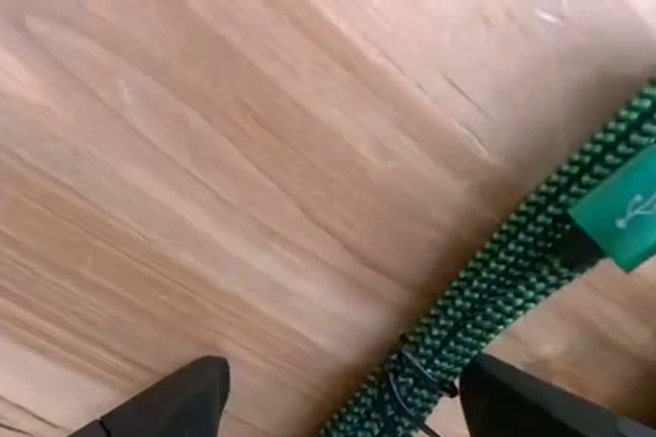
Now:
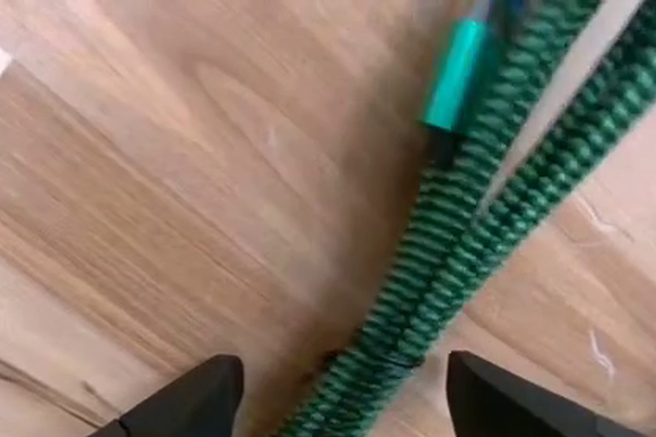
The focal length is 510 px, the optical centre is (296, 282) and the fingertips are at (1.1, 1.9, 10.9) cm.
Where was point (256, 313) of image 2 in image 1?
[142, 283]
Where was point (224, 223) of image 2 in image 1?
[88, 189]
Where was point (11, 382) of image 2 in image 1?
out of view
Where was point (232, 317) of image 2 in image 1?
[119, 291]
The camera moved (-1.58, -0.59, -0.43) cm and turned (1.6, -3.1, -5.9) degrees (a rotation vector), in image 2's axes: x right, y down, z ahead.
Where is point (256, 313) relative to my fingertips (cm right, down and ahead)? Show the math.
Same point in image 1: (142, 283)
Lens distortion: small
With the camera's turn undone = (142, 283) rotated by (-1.6, 3.1, 5.9) degrees = (172, 283)
Parallax in x = 172 − 256 = -84 px
Pixels from centre = 172 − 296 = -124 px
Depth = (focal length × move right − pixels from centre × move ahead) / parallax = (510 × (-1.58) − (-124) × (-0.43)) / (-84) = (-805.8 − 53.32) / (-84) = -859.12 / (-84) = 10.2 cm
Right of the camera = (x − centre x) × depth / focal length = (256 − 296) × 10.2 / 510 = -0.8 cm
Down from the camera = (y − centre y) × depth / focal length = (313 − 282) × 10.2 / 510 = 0.6 cm
From the fingertips = (right, down, depth) − fingertips = (-0.8, 0.6, 10.2) − (1.1, 1.9, 10.9) = (-1.9, -1.3, -0.7) cm
Between the fingers? maybe
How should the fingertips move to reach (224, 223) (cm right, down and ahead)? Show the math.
Same point in image 1: (88, 189)
Lens distortion: small
With the camera's turn undone = (88, 189) rotated by (-1.6, 3.1, 5.9) degrees = (130, 186)
Parallax in x = 130 − 224 = -94 px
Pixels from centre = 130 − 296 = -166 px
Depth = (focal length × move right − pixels from centre × move ahead) / parallax = (510 × (-1.58) − (-166) × (-0.43)) / (-94) = (-805.8 − 71.38) / (-94) = -877.18 / (-94) = 9.3 cm
Right of the camera = (x − centre x) × depth / focal length = (224 − 296) × 9.3 / 510 = -1.3 cm
Down from the camera = (y − centre y) × depth / focal length = (223 − 282) × 9.3 / 510 = -1.1 cm
From the fingertips = (right, down, depth) − fingertips = (-1.3, -1.1, 9.3) − (1.1, 1.9, 10.9) = (-2.4, -3.0, -1.6) cm
Between the fingers? no
